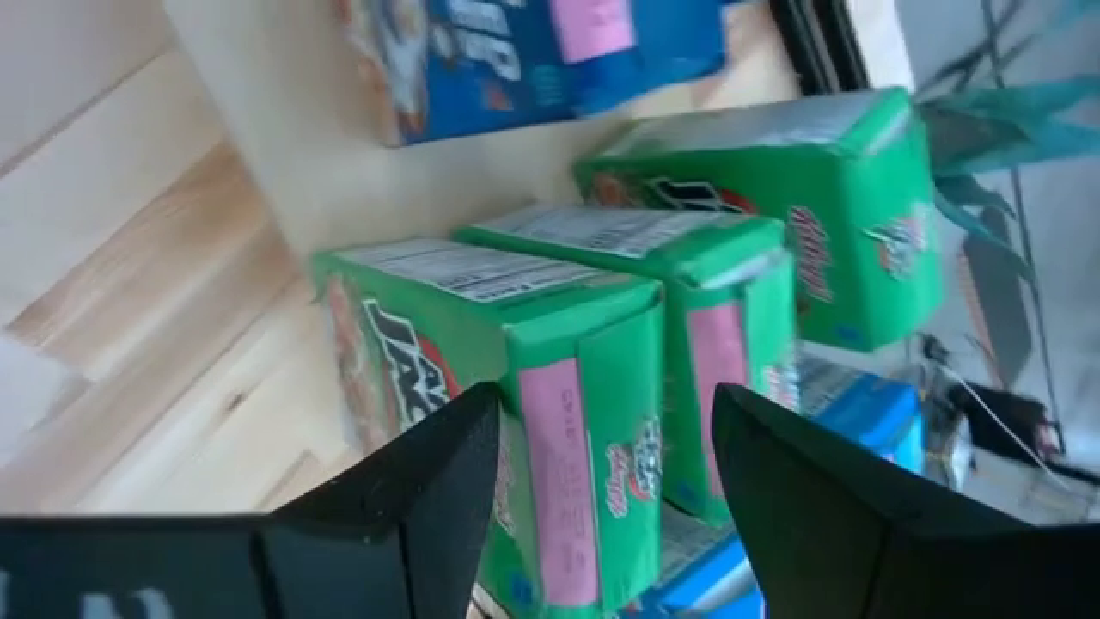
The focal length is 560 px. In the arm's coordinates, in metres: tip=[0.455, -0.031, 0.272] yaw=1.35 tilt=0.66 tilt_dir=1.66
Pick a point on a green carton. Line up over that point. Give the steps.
Green carton: at (518, 413)
Going straight down, the gripper lands at: (591, 400)
Error right in the image ~ -0.015 m
Error up in the image ~ 0.000 m
Image right, in the arm's axes = (cos(yaw), sin(yaw)) = (cos(1.35), sin(1.35)) = (0.219, 0.976)
Image up, in the arm's axes = (-sin(yaw), cos(yaw)) = (-0.976, 0.219)
Move = error right * image right + error up * image up = -0.015 * (0.219, 0.976) + 0.000 * (-0.976, 0.219) = (-0.003, -0.015) m
New position = tip + move = (0.455, -0.031) + (-0.003, -0.015) = (0.452, -0.046) m
Distance to move = sqrt((-0.003)**2 + (-0.015)**2) = 0.015 m
Lined up before moving (within 0.02 m)? 0.015 < 0.02, so yes
